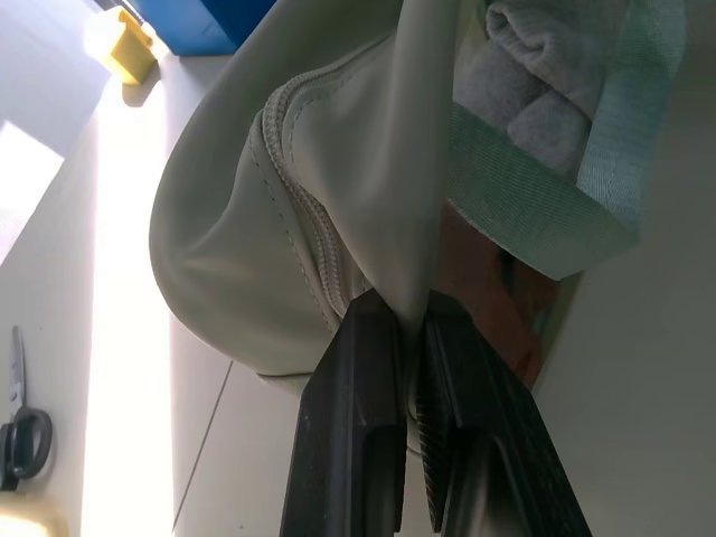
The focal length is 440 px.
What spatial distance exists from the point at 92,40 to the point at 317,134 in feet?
1.863

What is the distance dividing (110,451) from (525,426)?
318 mm

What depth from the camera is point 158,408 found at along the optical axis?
0.955ft

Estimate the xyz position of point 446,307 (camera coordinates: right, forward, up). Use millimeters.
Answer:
(15, 76, -6)

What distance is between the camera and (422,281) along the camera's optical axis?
76 mm

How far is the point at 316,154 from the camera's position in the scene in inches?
3.55

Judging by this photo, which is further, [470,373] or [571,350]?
[571,350]

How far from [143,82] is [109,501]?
46.3 centimetres

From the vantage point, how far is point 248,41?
5.34 inches

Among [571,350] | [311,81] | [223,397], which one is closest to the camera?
[311,81]

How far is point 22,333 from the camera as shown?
1.344 ft

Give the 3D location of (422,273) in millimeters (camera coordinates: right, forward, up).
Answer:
(11, 76, -1)

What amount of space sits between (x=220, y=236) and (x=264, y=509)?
6.95 inches

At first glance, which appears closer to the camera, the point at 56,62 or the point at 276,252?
the point at 276,252

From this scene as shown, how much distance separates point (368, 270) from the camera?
8.2 cm

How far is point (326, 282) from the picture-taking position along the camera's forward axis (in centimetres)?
10.6

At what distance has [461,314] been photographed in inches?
2.95
